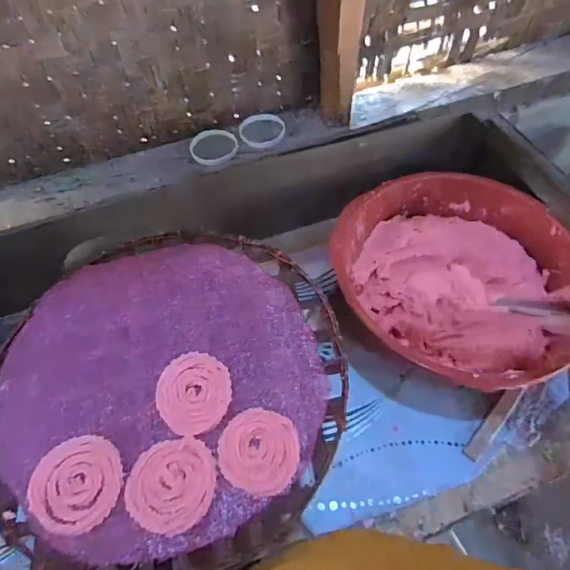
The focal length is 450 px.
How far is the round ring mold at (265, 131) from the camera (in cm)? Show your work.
Edges: (238, 131), (286, 131)
Actual span ≈ 9.4 cm
Apparent span = 286 - 238 = 48 px
Depth = focal length * actual span / apparent span = 450 * 9.4 / 48 = 88.1 cm
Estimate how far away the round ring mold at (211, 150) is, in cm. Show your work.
Edges: (188, 147), (239, 147)
Actual span ≈ 9.6 cm
Apparent span = 239 - 188 = 51 px
Depth = focal length * actual span / apparent span = 450 * 9.6 / 51 = 84.7 cm
